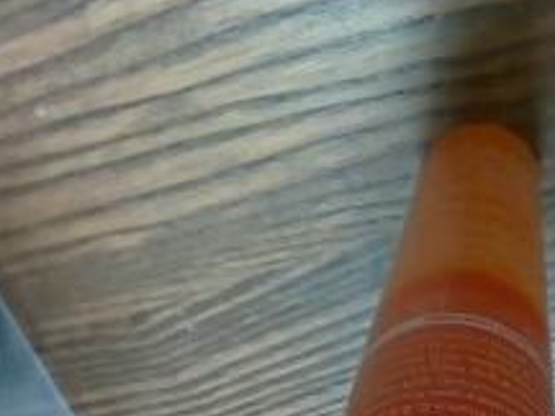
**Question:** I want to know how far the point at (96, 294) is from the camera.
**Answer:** 9.0in

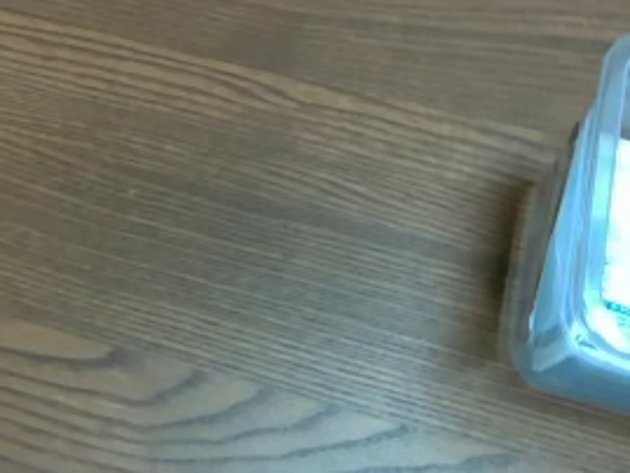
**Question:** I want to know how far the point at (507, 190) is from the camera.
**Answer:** 15.4in

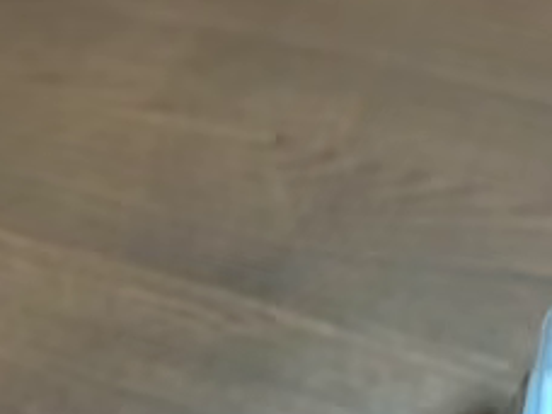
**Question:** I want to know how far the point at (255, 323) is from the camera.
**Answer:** 17.1in

